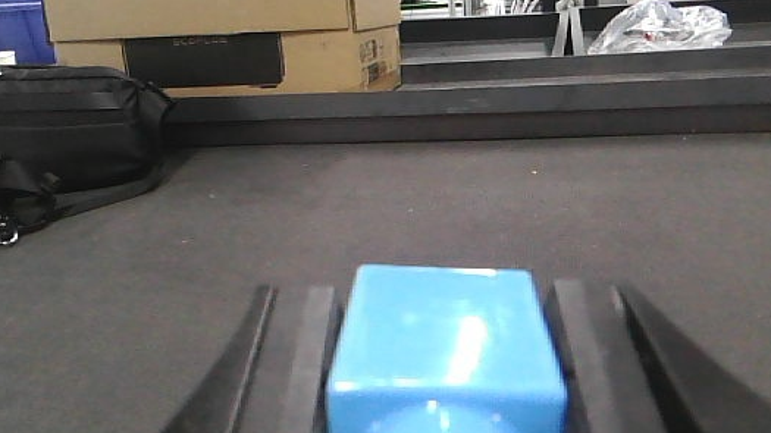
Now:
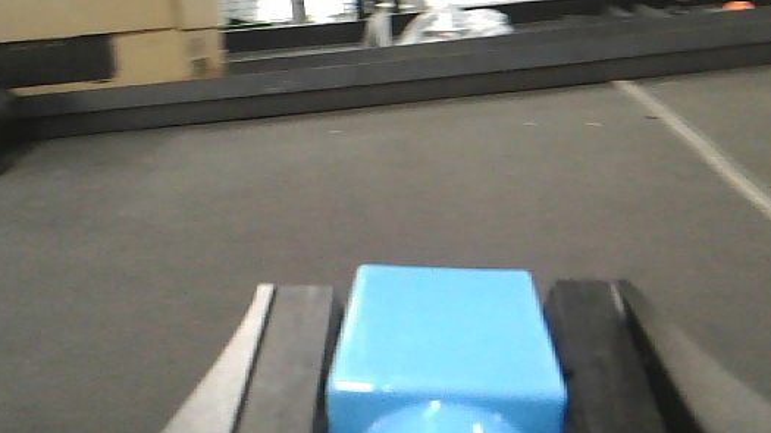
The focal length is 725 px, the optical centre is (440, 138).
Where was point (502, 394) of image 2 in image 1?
moved
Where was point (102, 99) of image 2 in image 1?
[266, 107]
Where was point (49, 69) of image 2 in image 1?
[214, 68]
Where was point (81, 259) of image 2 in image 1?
[222, 308]
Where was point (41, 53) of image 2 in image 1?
[208, 50]
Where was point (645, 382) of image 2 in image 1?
on the gripper
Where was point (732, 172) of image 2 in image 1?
out of view
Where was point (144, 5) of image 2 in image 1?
[315, 2]
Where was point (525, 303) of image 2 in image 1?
on the gripper
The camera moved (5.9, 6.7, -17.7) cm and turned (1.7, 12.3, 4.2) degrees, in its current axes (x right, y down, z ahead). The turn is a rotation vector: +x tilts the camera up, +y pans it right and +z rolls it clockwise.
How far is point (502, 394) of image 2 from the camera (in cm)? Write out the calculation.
Same point in image 1: it moved, so can't triangulate
Depth ≈ 8.5 cm
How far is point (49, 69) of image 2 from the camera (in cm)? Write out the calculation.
Same point in image 1: (214, 68)
Lens distortion: small
Corrected for the turn = (214, 68) rotated by (-1.7, -12.3, -4.2) degrees = (24, 108)
Parallax in y = 108 − 69 = 39 px
Pixels from centre = 108 − 138 = -30 px
Depth = (focal length × move down − pixels from centre × move ahead) / parallax = (725 × 6.7 − (-30) × (-17.7)) / 39 = (4857.5 − 531) / 39 = 4326.5 / 39 = 110.9 cm
